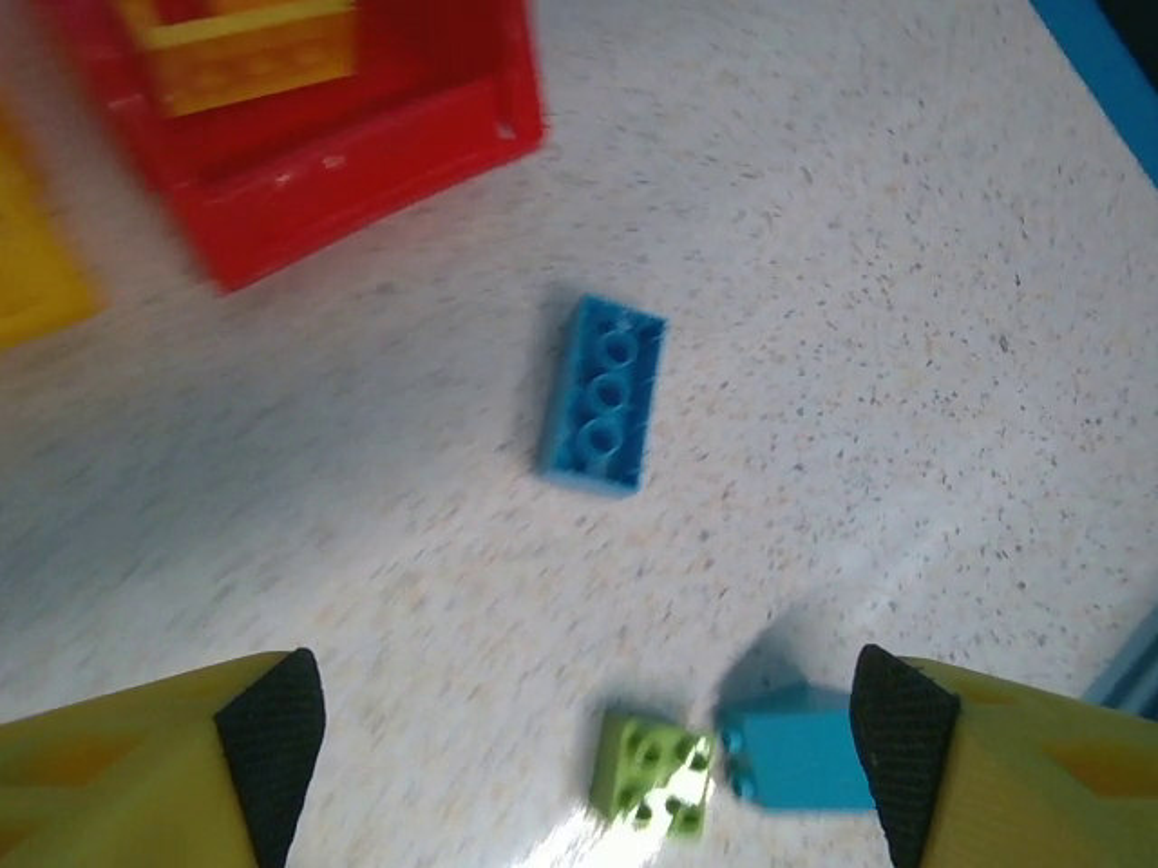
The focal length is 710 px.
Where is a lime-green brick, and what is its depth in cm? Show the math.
Position in the image: (645, 751)
Opposite edges: (596, 765), (708, 787)
Span in the image = sqrt((708 - 596)^2 + (787 - 765)^2) = 114 px
Actual span: about 3.6 cm
Depth = focal length * actual span / span in the image = 710 * 3.6 / 114 = 22.4 cm
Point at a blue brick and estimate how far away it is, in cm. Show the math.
Position in the image: (592, 447)
Opposite edges: (586, 488), (623, 306)
Span in the image = sqrt((623 - 586)^2 + (488 - 306)^2) = 186 px
Actual span: about 6.5 cm
Depth = focal length * actual span / span in the image = 710 * 6.5 / 186 = 24.8 cm
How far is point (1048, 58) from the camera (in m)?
0.378
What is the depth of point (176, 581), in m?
0.207
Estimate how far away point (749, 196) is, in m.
0.299
